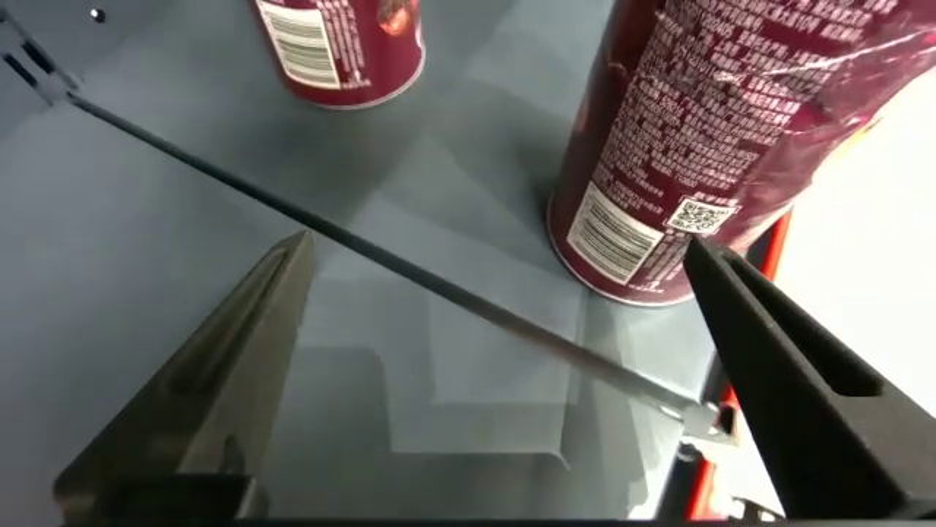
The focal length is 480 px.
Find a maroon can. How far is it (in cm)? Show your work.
Position in the image: (345, 43)
Edges: (274, 54), (423, 54)
Size in the image = 423 - 274 = 149 px
Real size ≈ 6.1 cm
Distance = focal length * real size / size in the image = 480 * 6.1 / 149 = 19.7 cm
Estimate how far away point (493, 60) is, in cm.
22.7
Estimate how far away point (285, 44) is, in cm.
18.4
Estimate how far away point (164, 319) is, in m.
0.17
